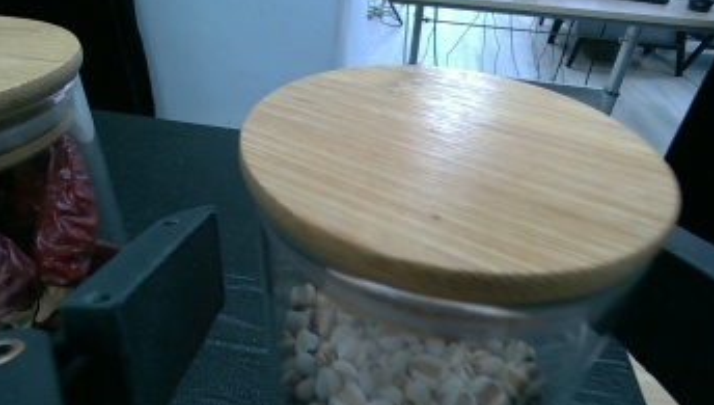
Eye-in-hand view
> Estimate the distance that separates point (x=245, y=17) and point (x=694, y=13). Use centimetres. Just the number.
129.4
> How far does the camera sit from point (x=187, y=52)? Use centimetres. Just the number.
157.6
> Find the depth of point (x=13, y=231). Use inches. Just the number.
3.9
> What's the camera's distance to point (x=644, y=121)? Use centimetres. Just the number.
221.5
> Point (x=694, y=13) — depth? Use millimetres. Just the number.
1176
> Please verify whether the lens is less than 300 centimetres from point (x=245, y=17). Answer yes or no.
Yes
